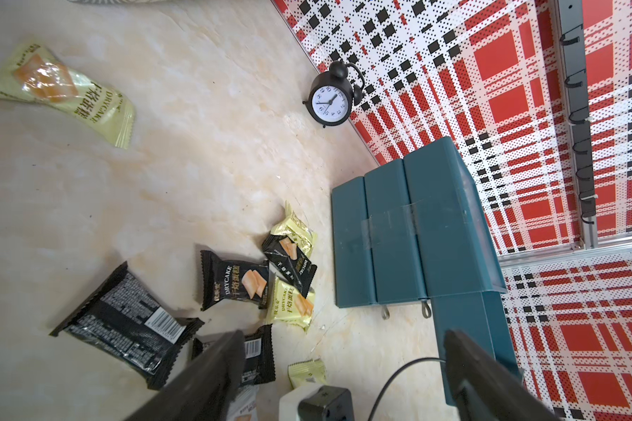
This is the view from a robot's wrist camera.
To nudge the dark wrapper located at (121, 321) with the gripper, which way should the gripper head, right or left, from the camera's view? Left.
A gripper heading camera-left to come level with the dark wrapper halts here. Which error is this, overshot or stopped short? Stopped short.
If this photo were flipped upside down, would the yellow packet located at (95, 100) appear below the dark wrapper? Yes.
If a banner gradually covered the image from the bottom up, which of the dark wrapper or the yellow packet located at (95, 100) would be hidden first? The dark wrapper.
